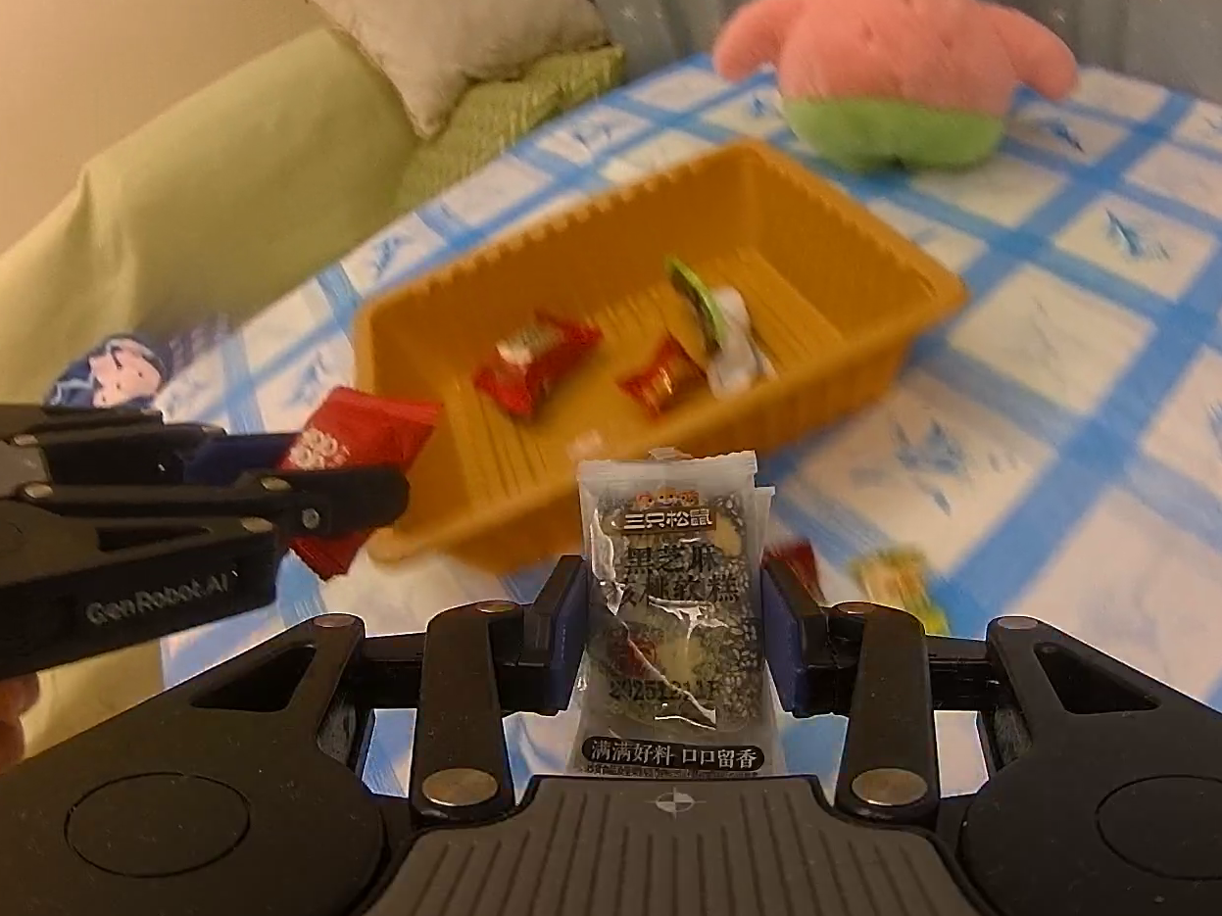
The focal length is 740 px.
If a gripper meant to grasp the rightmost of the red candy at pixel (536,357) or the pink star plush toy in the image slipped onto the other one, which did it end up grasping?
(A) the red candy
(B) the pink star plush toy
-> (A) the red candy
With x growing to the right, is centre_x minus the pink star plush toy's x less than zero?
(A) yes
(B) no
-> (A) yes
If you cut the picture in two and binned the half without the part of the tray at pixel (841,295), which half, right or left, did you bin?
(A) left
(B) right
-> (A) left
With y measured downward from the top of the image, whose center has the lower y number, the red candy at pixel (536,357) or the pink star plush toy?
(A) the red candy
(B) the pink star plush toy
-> (B) the pink star plush toy
